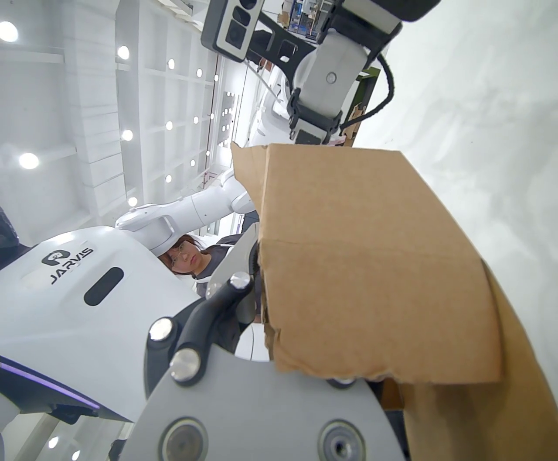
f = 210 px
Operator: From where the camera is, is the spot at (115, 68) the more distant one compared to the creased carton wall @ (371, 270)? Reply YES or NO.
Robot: YES
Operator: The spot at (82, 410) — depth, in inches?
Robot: About 10.3 inches
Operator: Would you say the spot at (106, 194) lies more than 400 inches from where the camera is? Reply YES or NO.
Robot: NO
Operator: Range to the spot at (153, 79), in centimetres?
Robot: About 456.6 centimetres
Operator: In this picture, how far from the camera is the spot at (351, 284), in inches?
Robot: About 2.5 inches
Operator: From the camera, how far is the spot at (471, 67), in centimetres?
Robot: About 25.0 centimetres
